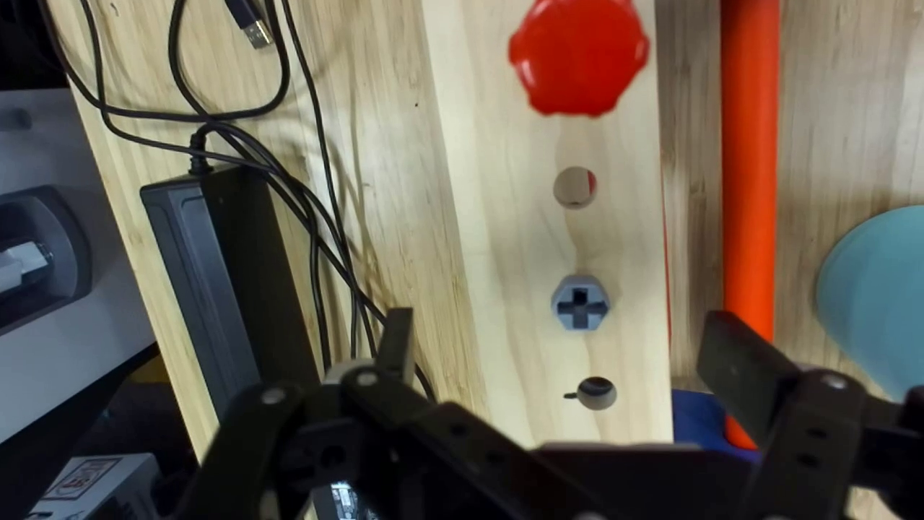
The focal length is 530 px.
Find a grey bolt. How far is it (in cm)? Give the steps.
Location: (580, 303)
Endpoints: (551, 303), (609, 303)
Span in the image = 609 - 551 = 58 px
Physical span ≈ 1.9 cm
Depth = focal length × physical span / span in the image = 530 × 1.9 / 58 = 17.4 cm
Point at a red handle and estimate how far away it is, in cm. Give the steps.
Location: (580, 58)
Endpoints: (509, 58), (647, 58)
Span in the image = 647 - 509 = 138 px
Physical span ≈ 2.4 cm
Depth = focal length × physical span / span in the image = 530 × 2.4 / 138 = 9.2 cm
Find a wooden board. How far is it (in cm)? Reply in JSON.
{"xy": [512, 242], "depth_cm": 18.6}
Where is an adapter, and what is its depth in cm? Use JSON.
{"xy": [242, 282], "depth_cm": 29.8}
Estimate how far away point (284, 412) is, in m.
0.10
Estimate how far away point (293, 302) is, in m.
0.35
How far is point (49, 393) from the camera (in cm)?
48.7
